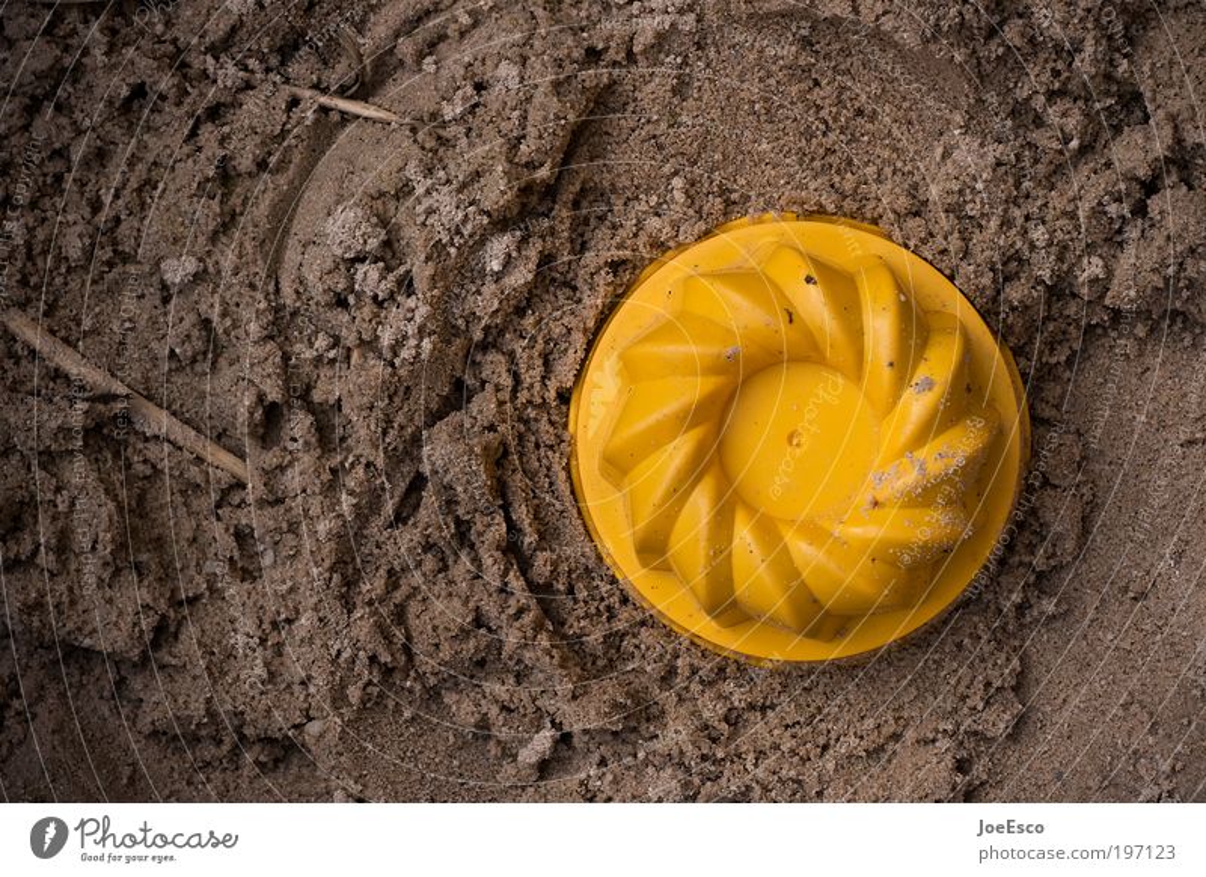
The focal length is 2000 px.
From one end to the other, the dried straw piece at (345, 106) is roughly 2.6 centimetres.
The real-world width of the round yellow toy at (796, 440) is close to 9.5 centimetres.
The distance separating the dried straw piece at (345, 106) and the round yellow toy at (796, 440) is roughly 12.0 centimetres.
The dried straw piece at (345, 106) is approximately 0.3 centimetres in width.
